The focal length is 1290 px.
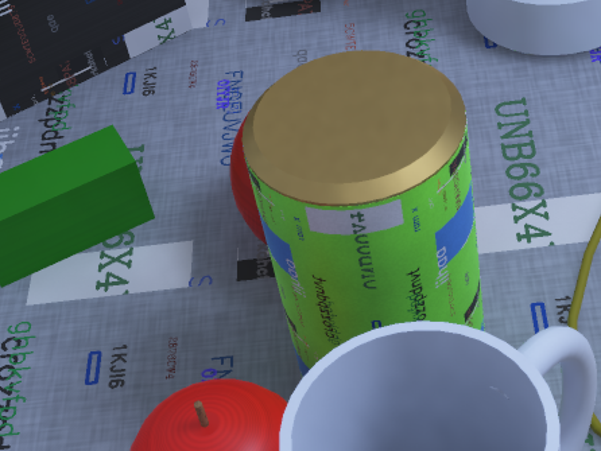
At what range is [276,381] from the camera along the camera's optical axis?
0.466 m

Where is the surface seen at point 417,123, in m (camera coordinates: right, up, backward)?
(0.033, 0.029, -0.368)

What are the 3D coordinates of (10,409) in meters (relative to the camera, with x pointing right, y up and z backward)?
(-0.107, -0.068, -0.477)

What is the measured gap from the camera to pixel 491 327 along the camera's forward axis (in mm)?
467

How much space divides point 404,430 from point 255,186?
0.083 m

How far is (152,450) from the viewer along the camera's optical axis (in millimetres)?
389

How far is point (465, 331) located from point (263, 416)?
8.8 cm

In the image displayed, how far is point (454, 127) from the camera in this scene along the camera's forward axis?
36.6 centimetres

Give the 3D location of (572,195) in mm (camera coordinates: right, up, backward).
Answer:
(107, 12, -507)

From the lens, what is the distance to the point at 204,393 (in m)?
0.398

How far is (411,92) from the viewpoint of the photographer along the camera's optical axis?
0.377 metres

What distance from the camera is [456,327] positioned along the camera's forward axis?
1.081ft

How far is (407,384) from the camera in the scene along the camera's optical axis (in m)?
0.347

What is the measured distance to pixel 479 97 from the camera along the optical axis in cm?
55.6
